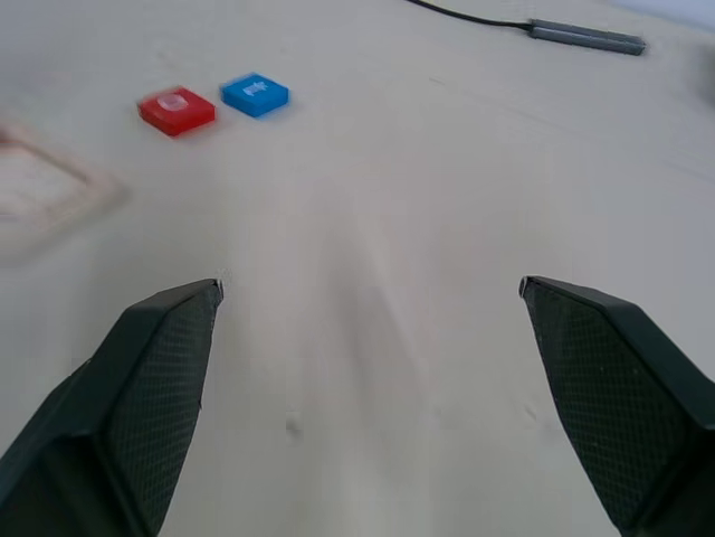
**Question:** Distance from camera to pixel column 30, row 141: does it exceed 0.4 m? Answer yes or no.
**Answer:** no

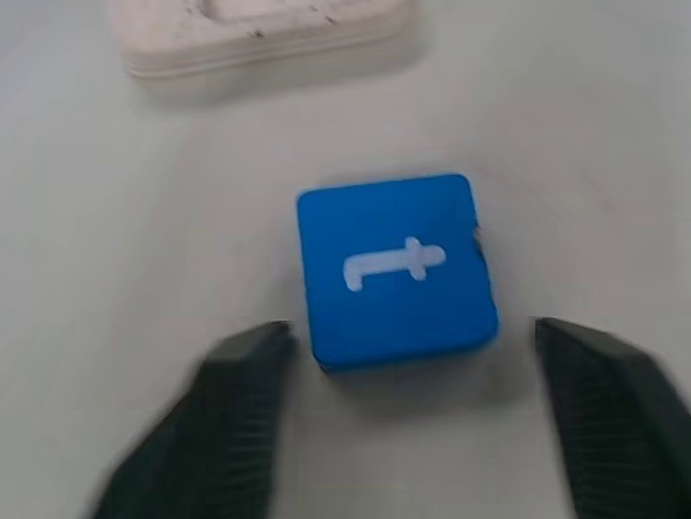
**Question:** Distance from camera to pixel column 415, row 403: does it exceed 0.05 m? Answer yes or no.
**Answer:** yes

